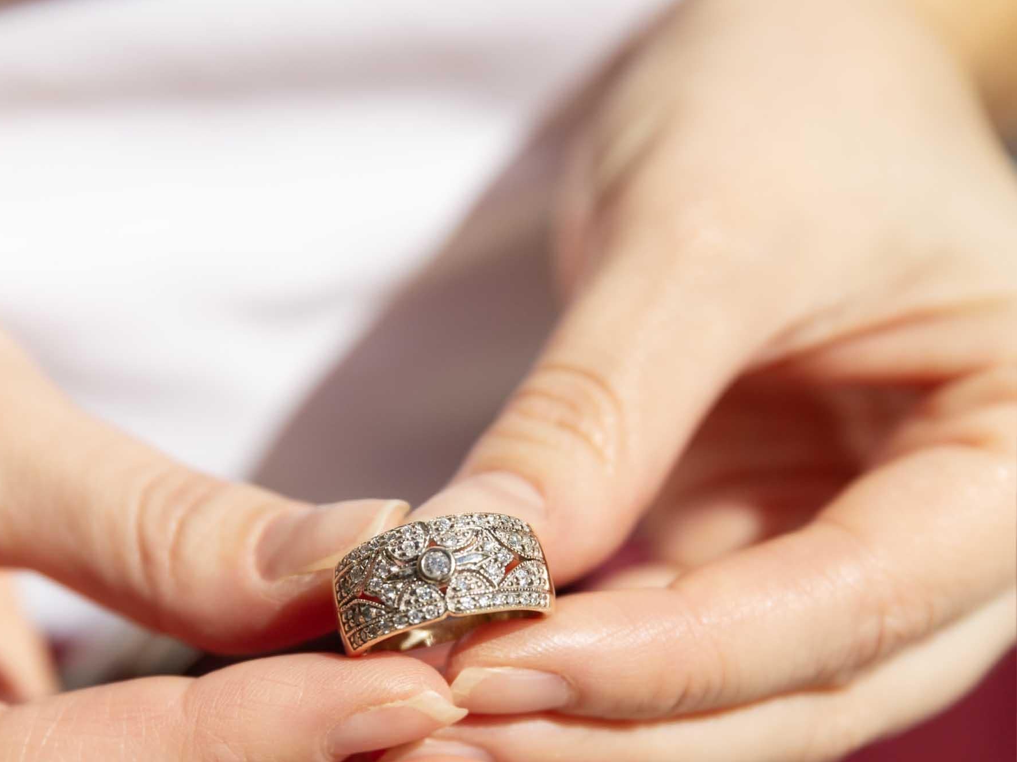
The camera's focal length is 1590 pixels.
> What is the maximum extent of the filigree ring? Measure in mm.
20 millimetres.
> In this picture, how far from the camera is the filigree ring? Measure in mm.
150 millimetres.
